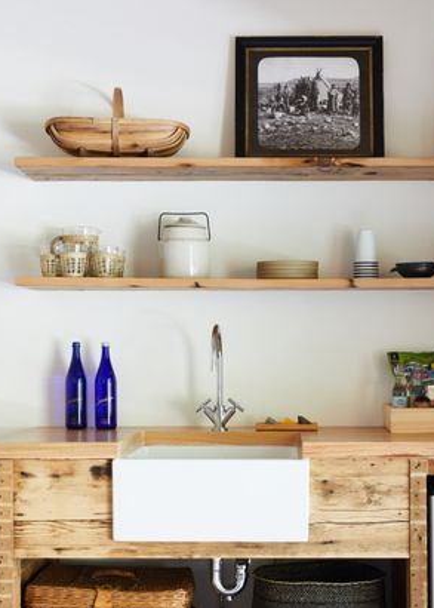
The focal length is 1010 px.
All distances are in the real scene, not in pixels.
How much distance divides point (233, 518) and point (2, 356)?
1.20m

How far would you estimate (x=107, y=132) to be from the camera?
349cm

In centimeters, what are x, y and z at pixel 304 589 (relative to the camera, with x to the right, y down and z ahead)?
(27, 89, 309)

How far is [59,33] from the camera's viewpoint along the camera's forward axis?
12.4 ft

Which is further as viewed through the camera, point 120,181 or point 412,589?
point 120,181

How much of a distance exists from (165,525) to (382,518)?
2.17 feet

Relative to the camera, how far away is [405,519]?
3016mm

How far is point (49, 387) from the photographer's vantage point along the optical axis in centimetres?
373

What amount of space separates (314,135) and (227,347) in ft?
2.74

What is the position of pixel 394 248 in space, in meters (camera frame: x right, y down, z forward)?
(0.66, -0.20, 3.70)

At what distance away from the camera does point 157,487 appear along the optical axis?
3029 mm

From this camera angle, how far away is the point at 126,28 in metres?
3.77

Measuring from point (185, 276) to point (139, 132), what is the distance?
51 cm

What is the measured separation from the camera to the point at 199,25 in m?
3.76

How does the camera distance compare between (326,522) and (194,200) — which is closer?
(326,522)

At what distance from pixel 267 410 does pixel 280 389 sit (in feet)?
0.30

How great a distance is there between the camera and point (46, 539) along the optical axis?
307 centimetres

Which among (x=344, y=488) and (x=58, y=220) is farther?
(x=58, y=220)

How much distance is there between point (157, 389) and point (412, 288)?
3.29ft

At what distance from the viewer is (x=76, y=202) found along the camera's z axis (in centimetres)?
376

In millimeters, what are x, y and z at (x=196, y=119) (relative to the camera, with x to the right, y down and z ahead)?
(-75, -677, 3745)
